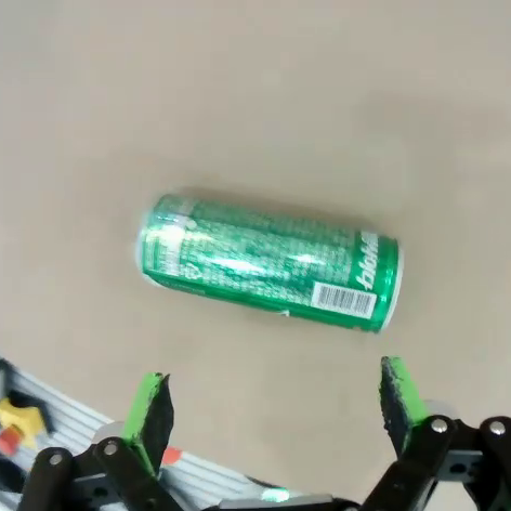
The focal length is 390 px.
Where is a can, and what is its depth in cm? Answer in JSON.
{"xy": [271, 263], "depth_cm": 18.4}
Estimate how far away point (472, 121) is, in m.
0.187
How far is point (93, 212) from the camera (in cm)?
24.1
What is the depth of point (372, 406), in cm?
26.4
